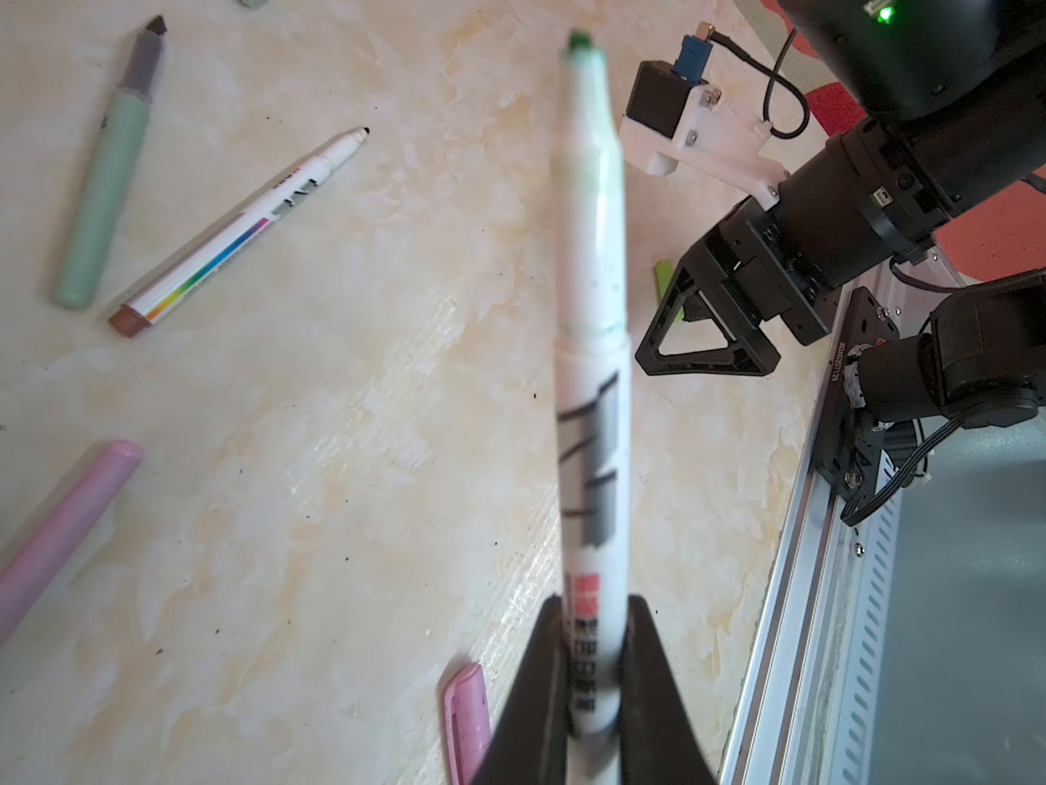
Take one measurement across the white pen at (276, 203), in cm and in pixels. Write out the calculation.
Real span ~ 13.0 cm
Edges: (117, 330), (369, 130)
Apparent span = sqrt((369 - 117)**2 + (330 - 130)**2) = 322 px
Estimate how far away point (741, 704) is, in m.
0.287
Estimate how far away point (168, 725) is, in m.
0.160
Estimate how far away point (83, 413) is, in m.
0.168
